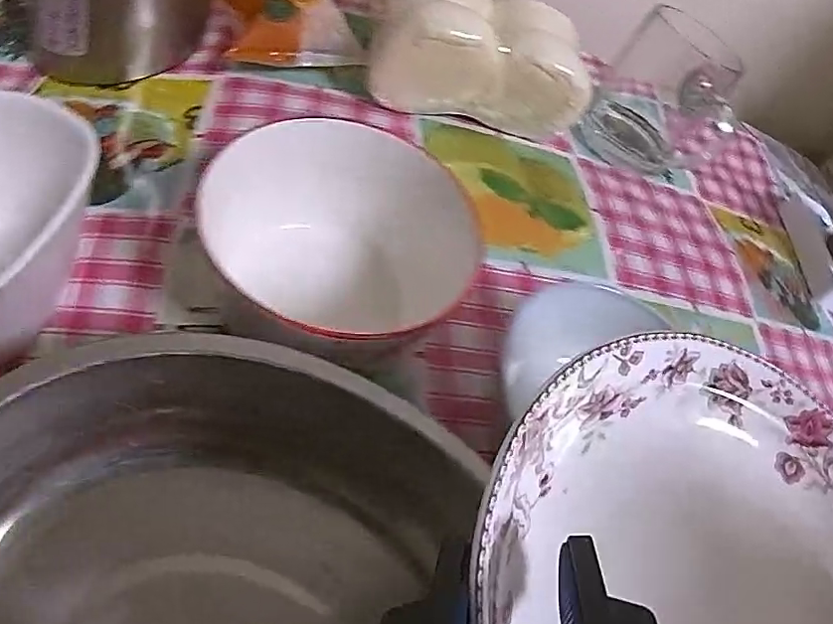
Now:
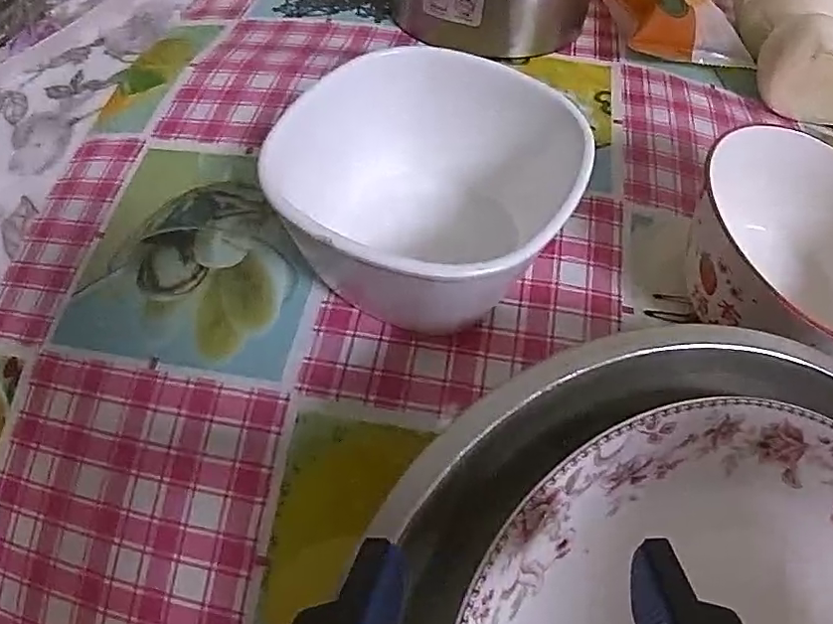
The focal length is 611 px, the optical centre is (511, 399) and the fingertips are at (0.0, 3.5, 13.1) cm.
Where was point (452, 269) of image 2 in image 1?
out of view
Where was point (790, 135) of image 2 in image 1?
[328, 126]
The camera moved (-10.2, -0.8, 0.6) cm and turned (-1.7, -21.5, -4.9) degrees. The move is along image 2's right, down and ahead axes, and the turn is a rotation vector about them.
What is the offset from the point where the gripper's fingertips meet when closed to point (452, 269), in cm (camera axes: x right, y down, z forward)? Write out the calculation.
Same point in image 1: out of view, so can't triangulate
Depth by eye ≈ 17.6 cm
Right of the camera = (x - centre x) · depth / focal length = (452 - 511) · 17.6 / 611 = -1.7 cm
Down from the camera = (y - centre y) · depth / focal length = (269 - 399) · 17.6 / 611 = -3.7 cm
From the fingertips = (right, down, depth) - fingertips = (-1.7, -3.7, 17.6) - (0.0, 3.5, 13.1) = (-1.7, -7.2, 4.5) cm
Between the fingers? no
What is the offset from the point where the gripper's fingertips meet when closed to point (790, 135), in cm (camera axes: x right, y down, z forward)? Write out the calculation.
Same point in image 1: (328, 126)
Lens distortion: too large to triangulate
Depth by eye ≈ 23.5 cm
Right of the camera ≈ 12.5 cm
Down from the camera ≈ -11.8 cm
From the fingertips = (right, down, depth) - fingertips = (12.5, -11.8, 23.5) - (0.0, 3.5, 13.1) = (12.5, -15.3, 10.4) cm
Between the fingers? no
